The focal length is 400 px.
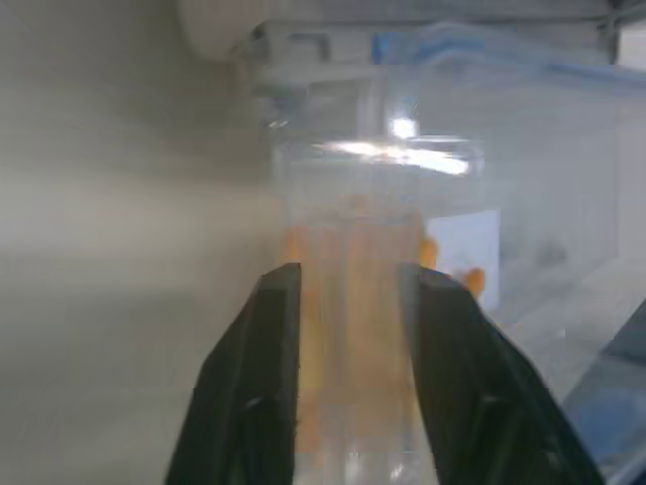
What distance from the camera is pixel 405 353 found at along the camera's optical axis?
9.2 centimetres

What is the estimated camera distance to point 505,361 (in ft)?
0.215

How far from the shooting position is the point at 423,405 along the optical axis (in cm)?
8.0

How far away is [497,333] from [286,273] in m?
0.044

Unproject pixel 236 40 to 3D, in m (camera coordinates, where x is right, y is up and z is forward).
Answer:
(-0.027, 0.062, 0.121)

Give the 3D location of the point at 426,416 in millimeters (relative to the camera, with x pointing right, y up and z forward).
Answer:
(21, -34, 79)

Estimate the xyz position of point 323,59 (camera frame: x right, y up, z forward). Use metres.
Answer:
(0.000, 0.058, 0.124)

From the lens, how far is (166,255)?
127 mm

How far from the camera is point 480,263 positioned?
0.584ft

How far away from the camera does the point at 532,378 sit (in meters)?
0.064

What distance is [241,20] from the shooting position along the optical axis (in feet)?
0.395

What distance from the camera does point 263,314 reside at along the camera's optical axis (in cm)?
7.2

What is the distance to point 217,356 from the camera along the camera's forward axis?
0.224ft
